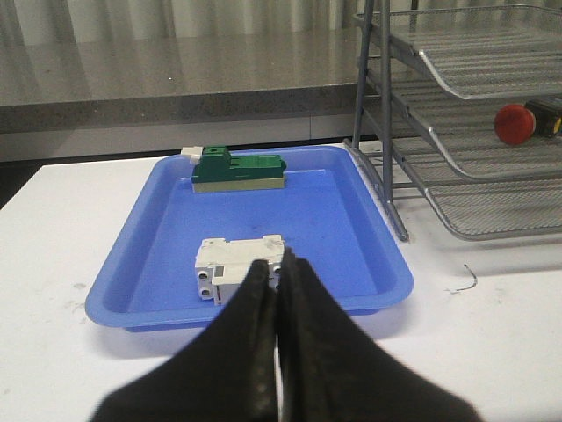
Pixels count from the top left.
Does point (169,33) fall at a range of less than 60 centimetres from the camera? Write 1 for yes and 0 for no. 0
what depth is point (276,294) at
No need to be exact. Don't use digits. Twelve centimetres.
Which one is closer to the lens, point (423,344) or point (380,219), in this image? Point (423,344).
